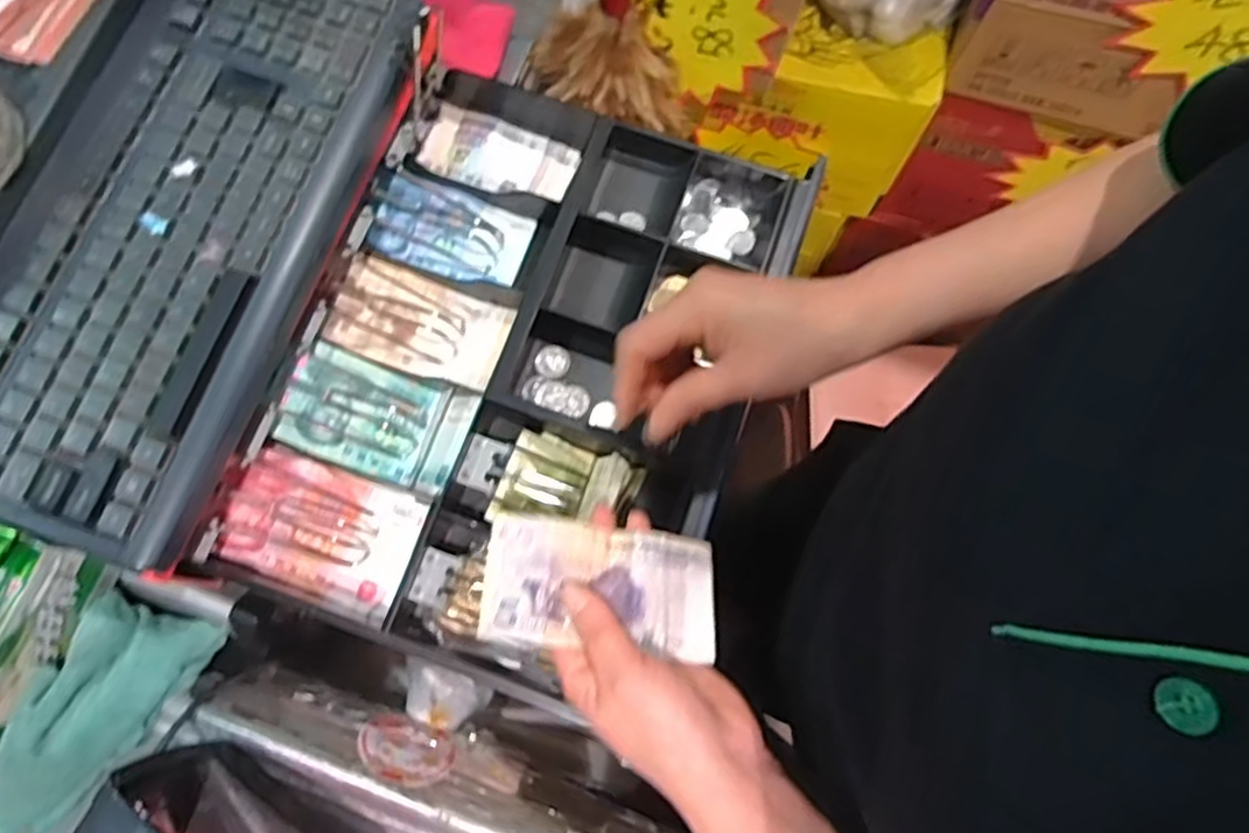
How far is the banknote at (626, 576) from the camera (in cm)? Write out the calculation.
Endpoints: (482, 577), (714, 600)
Actual size ≈ 12.0 cm
Size in the image = √((714 − 482)² + (600 − 577)²) = 233 px
Focal length ≈ 770 px
Distance from the camera = focal length × actual size ÷ size in the image = 770 × 12.0 ÷ 233 = 39.7 cm
